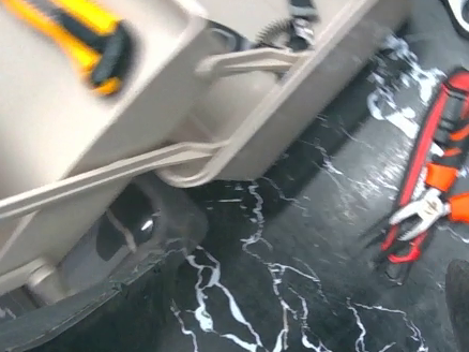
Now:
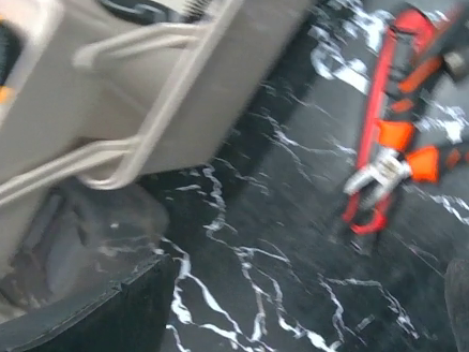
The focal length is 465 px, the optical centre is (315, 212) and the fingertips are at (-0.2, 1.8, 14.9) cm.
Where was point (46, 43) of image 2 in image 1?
[183, 46]
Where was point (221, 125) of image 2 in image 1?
[278, 146]
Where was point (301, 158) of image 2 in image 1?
[345, 188]
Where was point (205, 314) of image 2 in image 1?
[228, 324]
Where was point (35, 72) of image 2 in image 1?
[164, 69]
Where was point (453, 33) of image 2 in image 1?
out of view
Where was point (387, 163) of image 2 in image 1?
[431, 201]
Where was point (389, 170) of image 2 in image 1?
[431, 207]
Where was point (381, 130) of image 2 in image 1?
[429, 171]
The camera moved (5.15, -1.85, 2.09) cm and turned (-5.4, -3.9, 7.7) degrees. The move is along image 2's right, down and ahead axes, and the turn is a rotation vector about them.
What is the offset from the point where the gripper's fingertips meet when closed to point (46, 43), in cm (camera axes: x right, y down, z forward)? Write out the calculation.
Match in image 1: (183, 46)
Lens distortion: small
Corrected for the turn = (183, 46) rotated by (5.4, 3.9, -7.7) degrees = (188, 16)
Parallax in x = 188 - 46 = 142 px
Pixels from centre = 188 - 315 = -127 px
Depth = (focal length * move right - pixels from centre * move ahead) / parallax = (465 * 5.15 - (-127) * 2.09) / 142 = (2394.75 - (-265.43)) / 142 = 2660.18 / 142 = 18.7 cm
Right of the camera: about -11.0 cm
Down from the camera: about -6.9 cm
From the fingertips = (right, down, depth) - fingertips = (-11.0, -6.9, 18.7) - (-0.2, 1.8, 14.9) = (-10.8, -8.7, 3.8) cm
Between the fingers? no
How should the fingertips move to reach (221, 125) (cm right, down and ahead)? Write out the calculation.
Match in image 1: (278, 146)
Lens distortion: small
Corrected for the turn = (278, 146) rotated by (5.4, 3.9, -7.7) degrees = (298, 105)
Parallax in x = 298 - 221 = 77 px
Pixels from centre = 298 - 315 = -17 px
Depth = (focal length * move right - pixels from centre * move ahead) / parallax = (465 * 5.15 - (-17) * 2.09) / 77 = (2394.75 - (-35.53)) / 77 = 2430.28 / 77 = 31.6 cm
Right of the camera = (x - centre x) * depth / focal length = (221 - 315) * 31.6 / 465 = -6.4 cm
Down from the camera = (y - centre y) * depth / focal length = (125 - 212) * 31.6 / 465 = -5.9 cm
From the fingertips = (right, down, depth) - fingertips = (-6.4, -5.9, 31.6) - (-0.2, 1.8, 14.9) = (-6.2, -7.7, 16.7) cm
Between the fingers? no
